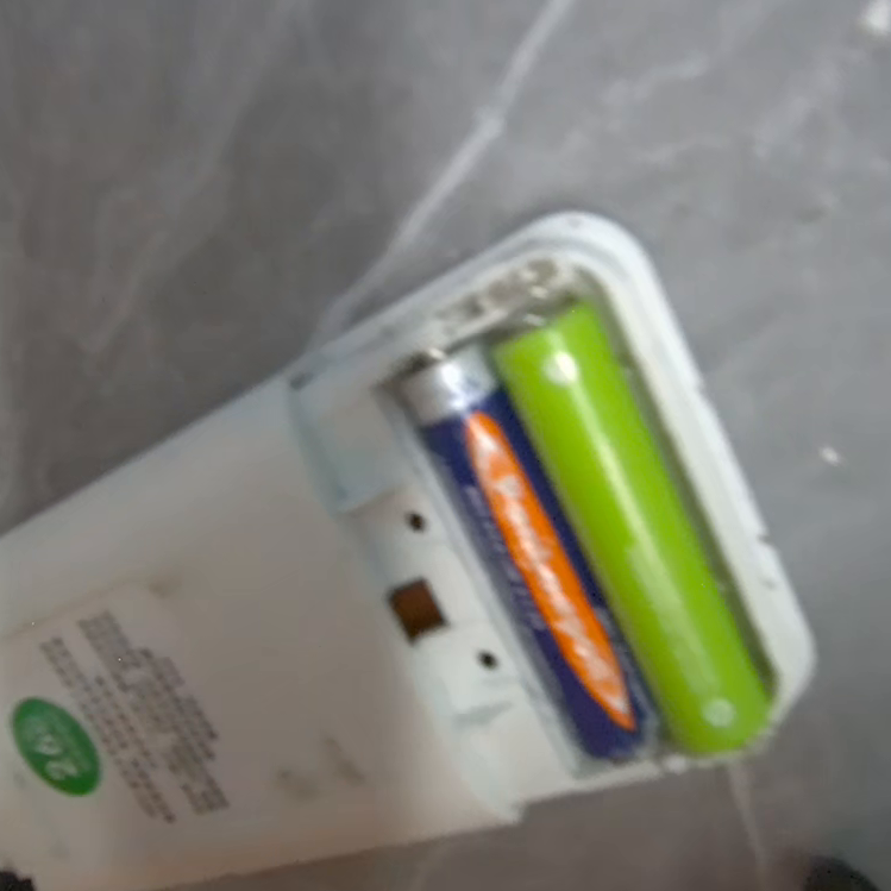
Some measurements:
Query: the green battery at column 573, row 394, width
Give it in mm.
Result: 10 mm
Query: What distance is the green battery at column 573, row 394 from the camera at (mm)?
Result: 73 mm
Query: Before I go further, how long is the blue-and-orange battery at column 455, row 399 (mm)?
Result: 45 mm
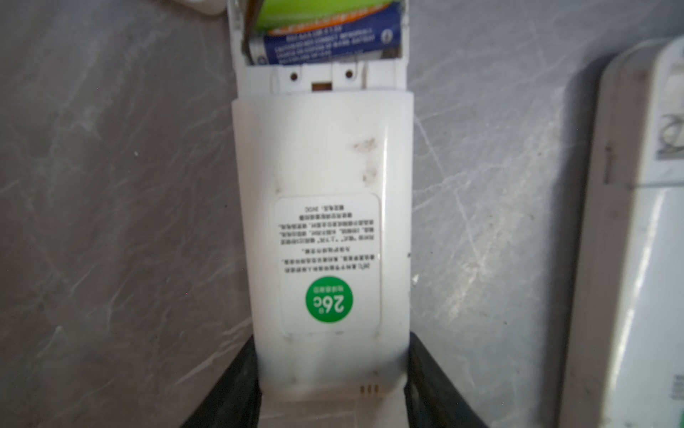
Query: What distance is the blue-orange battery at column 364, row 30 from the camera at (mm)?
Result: 67 mm
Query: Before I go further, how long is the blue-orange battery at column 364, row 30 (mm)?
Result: 43 mm
